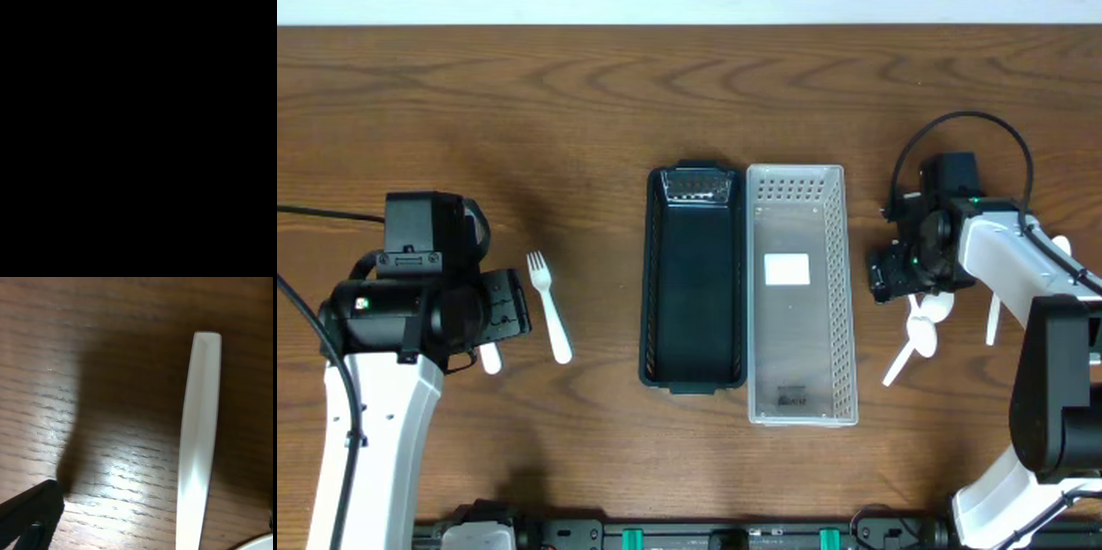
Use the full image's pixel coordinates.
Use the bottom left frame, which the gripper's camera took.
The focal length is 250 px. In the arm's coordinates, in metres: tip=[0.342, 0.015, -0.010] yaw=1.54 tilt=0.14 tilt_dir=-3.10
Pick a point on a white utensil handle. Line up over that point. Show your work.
White utensil handle: pixel (199, 429)
Going straight down, the gripper lands at: (164, 496)
Offset right in the image ≈ 0.012 m
Offset up in the image ≈ 0.029 m
Image right, in the arm's axes = (cos(yaw), sin(yaw)) = (cos(1.54), sin(1.54)) = (0.031, 1.000)
Image up, in the arm's axes = (-sin(yaw), cos(yaw)) = (-1.000, 0.031)
Move = offset right × image right + offset up × image up = 0.012 × (0.031, 1.000) + 0.029 × (-1.000, 0.031) = (-0.029, 0.013) m
Goal = tip + move = (0.342, 0.015) + (-0.029, 0.013) = (0.313, 0.028) m
Length of the move = √((-0.029)² + 0.013²) = 0.032 m
Lined up to begin with (within 0.02 m)? 0.032 ≥ 0.02, so no
